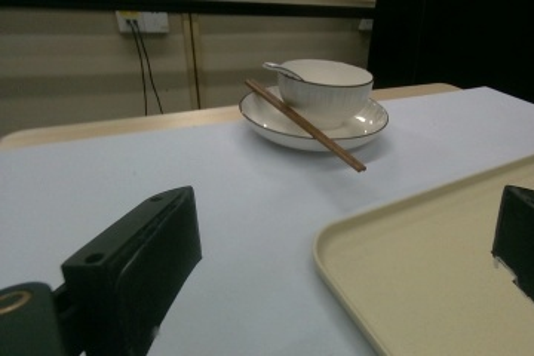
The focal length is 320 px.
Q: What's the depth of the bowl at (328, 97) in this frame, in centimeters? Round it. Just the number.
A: 34
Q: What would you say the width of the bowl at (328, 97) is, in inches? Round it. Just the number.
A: 4
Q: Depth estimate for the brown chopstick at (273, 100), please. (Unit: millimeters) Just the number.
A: 365
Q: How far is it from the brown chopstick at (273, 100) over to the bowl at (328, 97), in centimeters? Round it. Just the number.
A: 6
